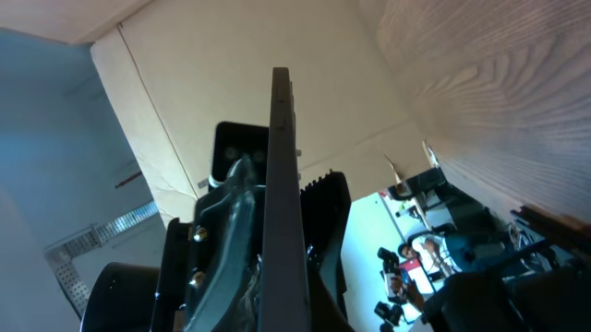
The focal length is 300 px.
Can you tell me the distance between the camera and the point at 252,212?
100 millimetres

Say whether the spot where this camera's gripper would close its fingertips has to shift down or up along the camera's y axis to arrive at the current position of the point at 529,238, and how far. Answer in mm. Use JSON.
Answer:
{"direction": "down", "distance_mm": 55}

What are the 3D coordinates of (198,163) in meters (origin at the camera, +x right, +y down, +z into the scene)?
(-0.293, -0.003, 0.926)

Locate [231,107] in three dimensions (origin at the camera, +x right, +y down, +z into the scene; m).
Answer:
(-0.181, -0.169, 0.885)

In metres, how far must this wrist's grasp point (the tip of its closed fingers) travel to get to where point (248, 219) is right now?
0.023

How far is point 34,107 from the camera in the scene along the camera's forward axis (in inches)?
79.77

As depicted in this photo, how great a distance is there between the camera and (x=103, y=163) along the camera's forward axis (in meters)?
2.295

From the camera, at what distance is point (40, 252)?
1716 mm

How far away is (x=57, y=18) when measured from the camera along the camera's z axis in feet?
2.361

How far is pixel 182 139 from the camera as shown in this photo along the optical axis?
0.918 meters

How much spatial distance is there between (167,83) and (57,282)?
160.4 centimetres

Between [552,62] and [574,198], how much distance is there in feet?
0.470

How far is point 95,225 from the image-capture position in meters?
2.060

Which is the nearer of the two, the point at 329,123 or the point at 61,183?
the point at 329,123

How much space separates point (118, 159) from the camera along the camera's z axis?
95.37 inches

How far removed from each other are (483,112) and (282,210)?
388 millimetres

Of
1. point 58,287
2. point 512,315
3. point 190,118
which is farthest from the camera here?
point 58,287

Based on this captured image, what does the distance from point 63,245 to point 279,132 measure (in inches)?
90.33

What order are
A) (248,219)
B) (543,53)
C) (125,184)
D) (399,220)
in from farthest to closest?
(399,220), (125,184), (543,53), (248,219)

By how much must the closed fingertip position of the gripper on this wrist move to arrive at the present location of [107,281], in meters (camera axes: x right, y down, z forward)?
(-0.125, 0.045, 0.106)

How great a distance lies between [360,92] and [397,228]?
7.833 feet

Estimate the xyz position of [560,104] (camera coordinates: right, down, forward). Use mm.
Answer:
(215, -48, 238)

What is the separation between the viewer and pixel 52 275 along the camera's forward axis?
1719 millimetres

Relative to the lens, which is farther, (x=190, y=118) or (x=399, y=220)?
(x=399, y=220)

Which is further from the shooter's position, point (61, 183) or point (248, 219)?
point (61, 183)

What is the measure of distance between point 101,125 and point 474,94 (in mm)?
2702

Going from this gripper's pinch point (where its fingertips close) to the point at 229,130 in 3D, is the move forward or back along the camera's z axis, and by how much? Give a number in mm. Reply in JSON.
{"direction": "forward", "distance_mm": 104}
